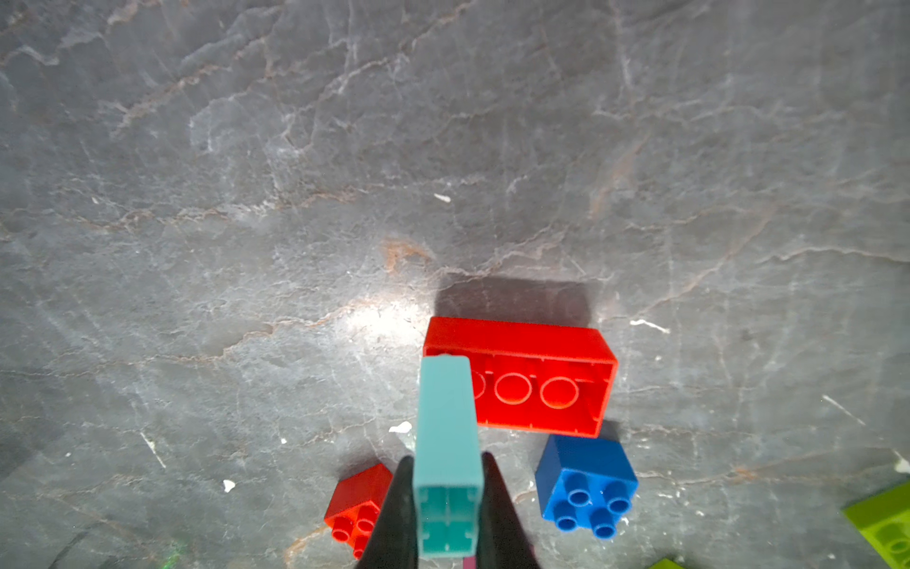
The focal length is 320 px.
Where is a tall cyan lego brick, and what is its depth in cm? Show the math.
Location: (447, 457)
Edges: (415, 456), (480, 456)
Size in the image = 480 - 415 = 65 px
True size ≈ 1.5 cm
Depth = focal length × true size / size in the image = 320 × 1.5 / 65 = 7.4 cm
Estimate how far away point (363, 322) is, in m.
0.13
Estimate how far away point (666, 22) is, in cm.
8.8
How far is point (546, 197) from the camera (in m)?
0.11
